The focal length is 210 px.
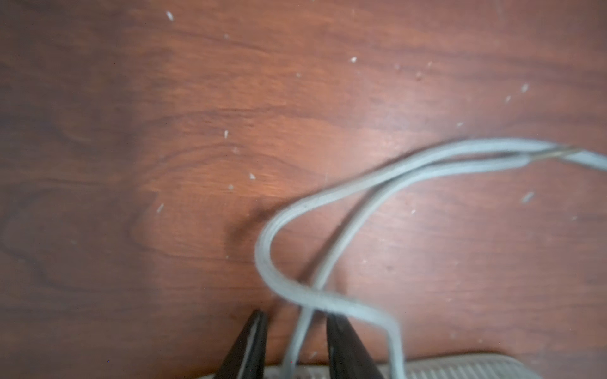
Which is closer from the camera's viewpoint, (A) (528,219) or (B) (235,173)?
(B) (235,173)

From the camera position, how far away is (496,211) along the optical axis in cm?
10.5

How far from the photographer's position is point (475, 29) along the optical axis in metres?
0.085

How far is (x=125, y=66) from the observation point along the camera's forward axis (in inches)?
2.94

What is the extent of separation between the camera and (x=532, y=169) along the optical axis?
102 millimetres

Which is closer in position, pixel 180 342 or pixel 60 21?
pixel 60 21

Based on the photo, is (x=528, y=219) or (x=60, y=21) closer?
(x=60, y=21)

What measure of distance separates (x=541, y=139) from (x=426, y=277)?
8.1 centimetres

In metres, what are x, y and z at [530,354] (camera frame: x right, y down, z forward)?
(0.143, 0.091, 0.130)

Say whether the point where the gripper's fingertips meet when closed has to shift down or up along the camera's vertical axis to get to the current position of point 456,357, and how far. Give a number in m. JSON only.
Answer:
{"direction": "down", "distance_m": 0.036}

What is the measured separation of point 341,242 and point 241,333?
2.09 inches

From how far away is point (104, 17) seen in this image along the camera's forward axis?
71mm

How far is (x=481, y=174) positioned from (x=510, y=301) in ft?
0.247

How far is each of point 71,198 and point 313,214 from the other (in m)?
0.096

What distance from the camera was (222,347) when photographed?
0.104 m

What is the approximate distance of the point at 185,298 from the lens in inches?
3.78

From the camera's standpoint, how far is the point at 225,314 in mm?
100

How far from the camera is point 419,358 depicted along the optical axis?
0.396ft

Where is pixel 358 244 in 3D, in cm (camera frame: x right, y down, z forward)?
(2.8, 2.2, 10.0)

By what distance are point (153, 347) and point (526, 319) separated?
0.203m

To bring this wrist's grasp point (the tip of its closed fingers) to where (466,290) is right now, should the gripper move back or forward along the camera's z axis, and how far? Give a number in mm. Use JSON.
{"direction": "forward", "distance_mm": 18}

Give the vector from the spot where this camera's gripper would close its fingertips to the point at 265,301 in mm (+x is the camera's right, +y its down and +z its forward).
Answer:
(-16, -4, 6)

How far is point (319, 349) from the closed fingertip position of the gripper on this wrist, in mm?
28

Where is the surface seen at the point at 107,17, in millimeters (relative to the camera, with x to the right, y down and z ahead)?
(-64, -56, 71)

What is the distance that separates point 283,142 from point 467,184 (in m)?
0.088
